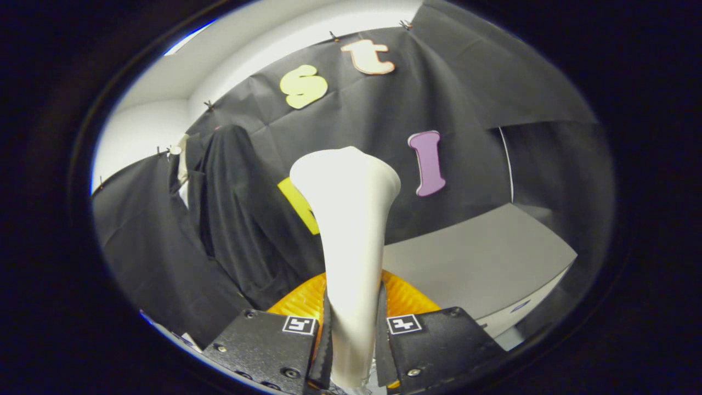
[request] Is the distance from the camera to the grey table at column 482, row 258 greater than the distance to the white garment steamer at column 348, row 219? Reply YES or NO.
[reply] YES
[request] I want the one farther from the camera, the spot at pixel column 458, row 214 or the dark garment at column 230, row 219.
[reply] spot at pixel column 458, row 214
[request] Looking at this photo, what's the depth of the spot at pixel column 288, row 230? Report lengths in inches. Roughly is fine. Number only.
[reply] 14
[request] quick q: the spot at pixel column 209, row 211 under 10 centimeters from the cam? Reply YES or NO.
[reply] NO
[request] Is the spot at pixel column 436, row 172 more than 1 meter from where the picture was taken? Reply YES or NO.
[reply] NO
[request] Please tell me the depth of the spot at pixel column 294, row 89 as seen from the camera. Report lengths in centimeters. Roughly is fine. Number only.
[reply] 63
